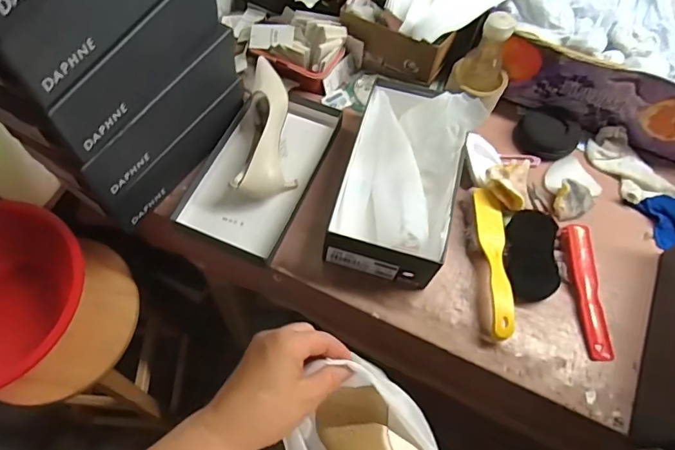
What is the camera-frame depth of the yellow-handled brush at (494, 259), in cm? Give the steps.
Edge pixels: (484, 188), (503, 340)
Actual size across the view: about 22.0 cm
Size in pixels = sqrt((503 - 484)^2 + (340 - 188)^2) = 153 px
Focal length: about 460 px
Depth = focal length * actual size / size in pixels = 460 * 22.0 / 153 = 66.1 cm
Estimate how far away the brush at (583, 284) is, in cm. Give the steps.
Edge pixels: (570, 223), (598, 361)
Actual size across the view: about 19.7 cm
Size in pixels = sqrt((598 - 570)^2 + (361 - 223)^2) = 141 px
Depth = focal length * actual size / size in pixels = 460 * 19.7 / 141 = 64.3 cm
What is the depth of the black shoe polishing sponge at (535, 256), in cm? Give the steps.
Edge pixels: (529, 209), (533, 303)
Actual size across the view: about 13.5 cm
Size in pixels = sqrt((533 - 529)^2 + (303 - 209)^2) = 94 px
Depth = focal length * actual size / size in pixels = 460 * 13.5 / 94 = 66.1 cm
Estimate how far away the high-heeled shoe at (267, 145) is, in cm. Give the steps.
Edge pixels: (268, 60), (239, 192)
Actual size across the view: about 22.0 cm
Size in pixels = sqrt((268 - 239)^2 + (192 - 60)^2) = 135 px
Depth = focal length * actual size / size in pixels = 460 * 22.0 / 135 = 75.0 cm
